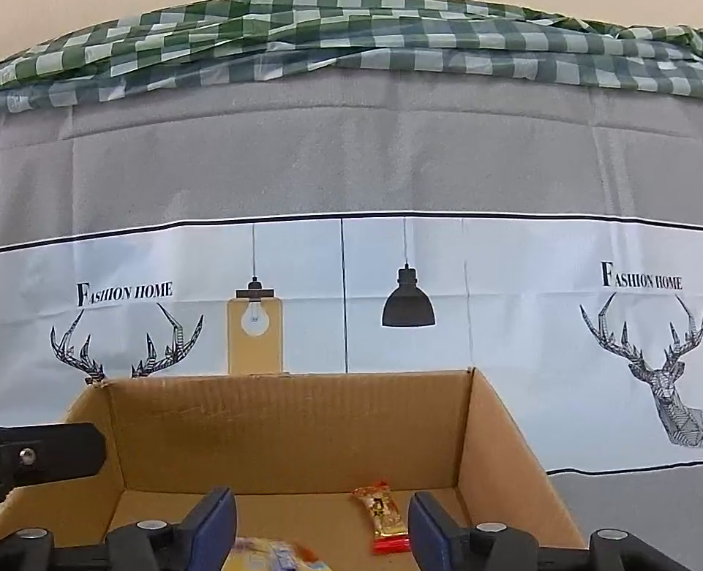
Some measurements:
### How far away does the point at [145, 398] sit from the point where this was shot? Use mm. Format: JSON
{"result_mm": 371}

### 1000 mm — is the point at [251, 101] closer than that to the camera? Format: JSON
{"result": true}

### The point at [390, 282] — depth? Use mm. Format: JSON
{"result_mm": 608}

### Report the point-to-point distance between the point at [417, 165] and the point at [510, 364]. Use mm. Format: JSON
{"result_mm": 246}

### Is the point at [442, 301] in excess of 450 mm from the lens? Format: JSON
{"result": true}

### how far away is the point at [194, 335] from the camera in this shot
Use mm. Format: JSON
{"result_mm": 591}

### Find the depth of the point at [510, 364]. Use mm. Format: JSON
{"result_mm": 583}

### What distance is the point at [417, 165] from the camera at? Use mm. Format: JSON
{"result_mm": 616}

